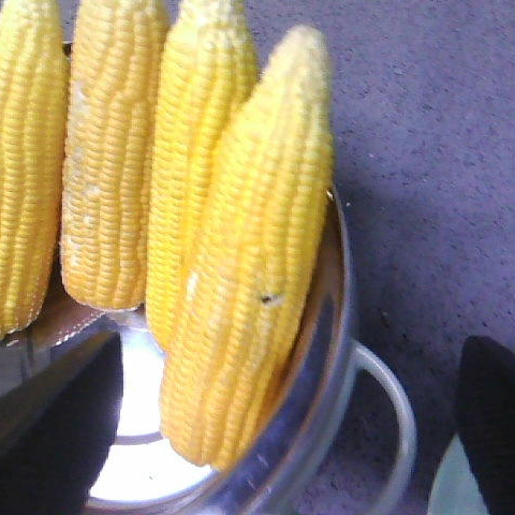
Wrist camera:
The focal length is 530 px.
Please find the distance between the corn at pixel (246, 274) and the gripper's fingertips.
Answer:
Around 83 mm
